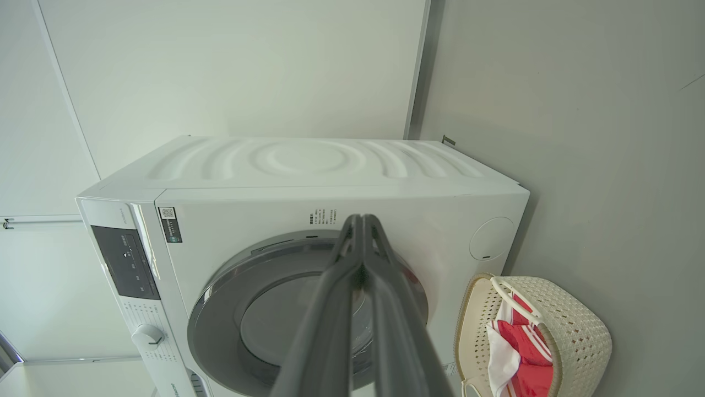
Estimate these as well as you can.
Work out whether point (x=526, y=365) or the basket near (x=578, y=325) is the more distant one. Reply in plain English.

Point (x=526, y=365), it's more distant.

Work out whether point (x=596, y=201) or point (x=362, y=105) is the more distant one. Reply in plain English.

Point (x=362, y=105), it's more distant.

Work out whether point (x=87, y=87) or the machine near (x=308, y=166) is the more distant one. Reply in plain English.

Point (x=87, y=87), it's more distant.

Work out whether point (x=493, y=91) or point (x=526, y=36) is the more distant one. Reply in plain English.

Point (x=493, y=91), it's more distant.

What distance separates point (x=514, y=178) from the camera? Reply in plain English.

That's 457 millimetres.

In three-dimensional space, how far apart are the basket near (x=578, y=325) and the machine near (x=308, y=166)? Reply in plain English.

Somewhere around 408 millimetres.

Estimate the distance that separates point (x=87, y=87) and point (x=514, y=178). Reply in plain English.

Looks like 956 millimetres.

